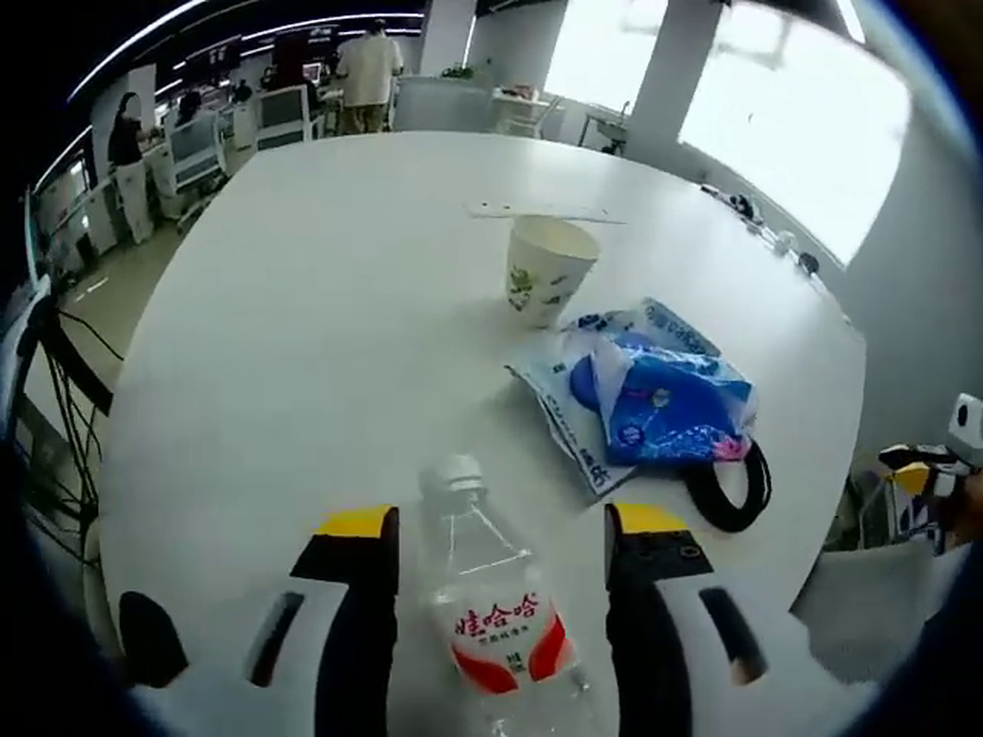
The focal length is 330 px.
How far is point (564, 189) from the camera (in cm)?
55.2
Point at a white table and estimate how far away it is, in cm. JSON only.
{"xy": [323, 307], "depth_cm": 25.1}
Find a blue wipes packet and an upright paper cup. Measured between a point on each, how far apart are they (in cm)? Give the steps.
Blue wipes packet: pixel (664, 403), depth ≈ 21.9 cm
Upright paper cup: pixel (547, 269), depth ≈ 22.9 cm
Difference across the image ≈ 13.2 cm
Depth difference = 22.9 - 21.9 = 1.0 cm
Straight-line distance = √(difference across the image² + depth difference²) = √(13.2² + 1.0²) = 13.2 cm
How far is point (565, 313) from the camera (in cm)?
30.5
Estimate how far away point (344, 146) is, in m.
0.578
